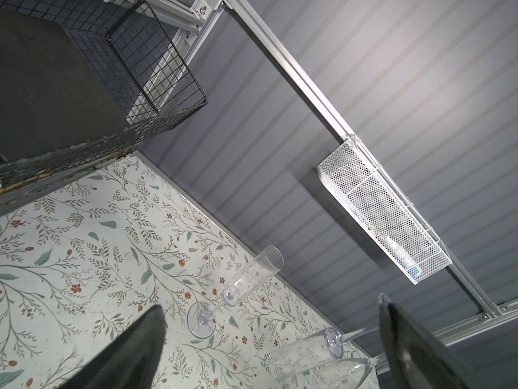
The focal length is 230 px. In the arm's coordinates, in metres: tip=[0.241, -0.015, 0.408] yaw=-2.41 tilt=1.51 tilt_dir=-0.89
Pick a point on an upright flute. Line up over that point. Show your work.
Upright flute: at (254, 275)
Spot straight below the gripper: below the picture
Offset right in the picture ≈ 0.144 m
Offset up in the picture ≈ 0.217 m
Picture right, in the arm's axes = (cos(yaw), sin(yaw)) = (cos(-2.41), sin(-2.41)) = (-0.744, -0.668)
Picture up, in the arm's axes = (-sin(yaw), cos(yaw)) = (0.668, -0.744)
Move = offset right × picture right + offset up × picture up = 0.144 × (-0.744, -0.668) + 0.217 × (0.668, -0.744) = (0.038, -0.258) m
New position = tip + move = (0.241, -0.015) + (0.038, -0.258) = (0.279, -0.273) m
Length of the move = √(0.038² + (-0.258)²) = 0.261 m
Lined up before moving (within 0.02 m)? 0.261 ≥ 0.02, so no
